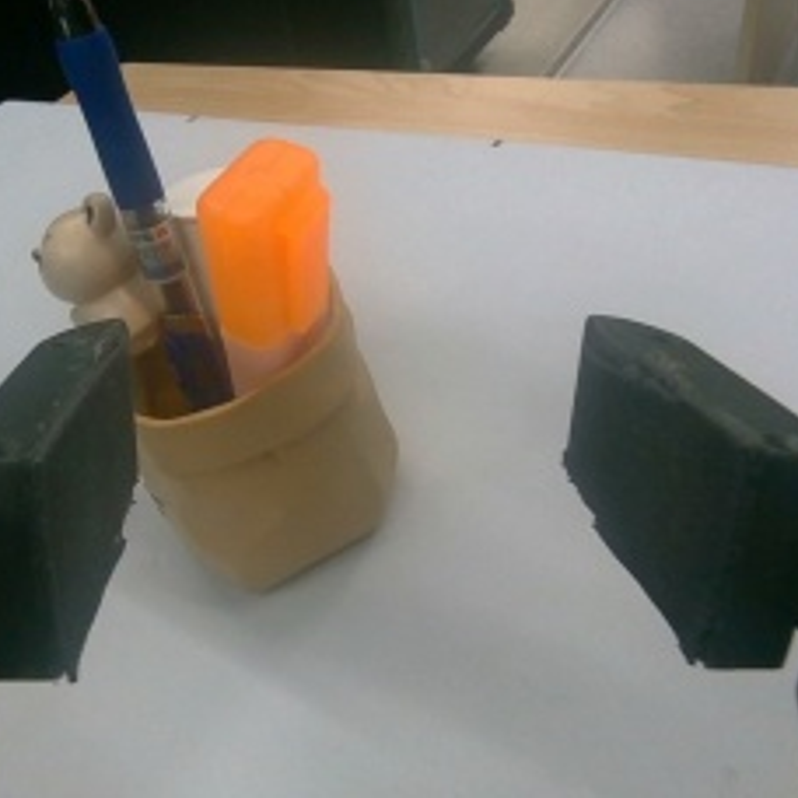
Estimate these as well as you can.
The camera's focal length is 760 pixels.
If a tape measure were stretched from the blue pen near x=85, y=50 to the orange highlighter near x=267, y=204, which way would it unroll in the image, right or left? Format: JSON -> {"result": "right"}
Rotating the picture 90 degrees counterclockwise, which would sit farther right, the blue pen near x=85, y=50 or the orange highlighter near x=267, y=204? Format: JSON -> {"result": "the orange highlighter"}
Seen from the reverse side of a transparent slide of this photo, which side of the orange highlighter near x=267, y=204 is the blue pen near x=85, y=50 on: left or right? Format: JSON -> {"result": "right"}
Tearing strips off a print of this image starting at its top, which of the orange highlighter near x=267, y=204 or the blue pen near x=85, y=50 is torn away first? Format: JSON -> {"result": "the blue pen"}
